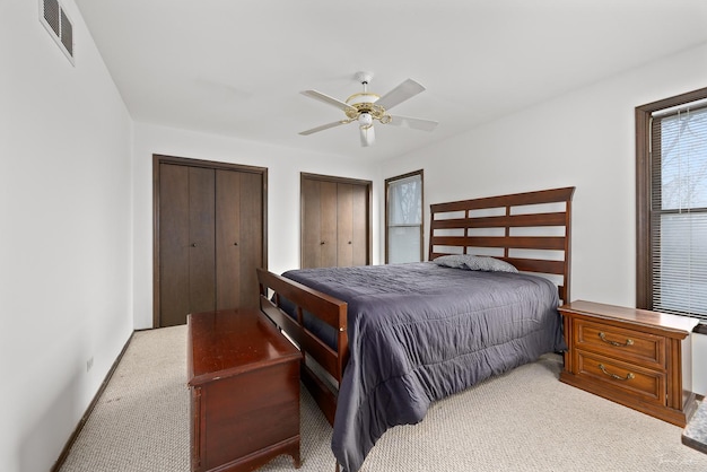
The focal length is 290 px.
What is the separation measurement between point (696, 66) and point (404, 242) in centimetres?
367

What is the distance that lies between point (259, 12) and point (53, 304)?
2016mm

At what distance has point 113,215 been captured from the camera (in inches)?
106

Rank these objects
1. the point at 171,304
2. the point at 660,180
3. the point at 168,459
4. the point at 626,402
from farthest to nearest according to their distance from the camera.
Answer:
the point at 171,304 > the point at 660,180 > the point at 626,402 > the point at 168,459

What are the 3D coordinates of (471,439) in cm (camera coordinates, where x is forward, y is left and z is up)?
(167, -68, -117)

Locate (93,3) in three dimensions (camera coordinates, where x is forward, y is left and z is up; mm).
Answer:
(1782, 1579, 1408)

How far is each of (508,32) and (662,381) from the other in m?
2.51

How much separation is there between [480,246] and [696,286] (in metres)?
1.75

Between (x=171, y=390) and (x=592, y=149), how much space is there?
4.15 m

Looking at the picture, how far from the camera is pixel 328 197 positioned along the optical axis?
16.7 feet

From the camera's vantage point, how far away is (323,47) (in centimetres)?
217

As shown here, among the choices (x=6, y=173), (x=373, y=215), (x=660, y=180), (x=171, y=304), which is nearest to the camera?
(x=6, y=173)

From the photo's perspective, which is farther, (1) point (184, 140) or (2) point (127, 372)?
(1) point (184, 140)

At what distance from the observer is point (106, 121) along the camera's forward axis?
2.49 m

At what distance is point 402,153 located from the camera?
4.96m

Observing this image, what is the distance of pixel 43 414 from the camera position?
1389 mm

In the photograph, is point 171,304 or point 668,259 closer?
point 668,259

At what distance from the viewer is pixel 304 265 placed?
15.8ft

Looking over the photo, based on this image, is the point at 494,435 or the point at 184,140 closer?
the point at 494,435

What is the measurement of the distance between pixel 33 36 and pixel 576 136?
391 cm

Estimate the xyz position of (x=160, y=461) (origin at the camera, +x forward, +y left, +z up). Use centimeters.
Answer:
(153, 100, -117)

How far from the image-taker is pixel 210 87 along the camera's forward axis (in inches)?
108

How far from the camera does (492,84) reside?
2703 mm
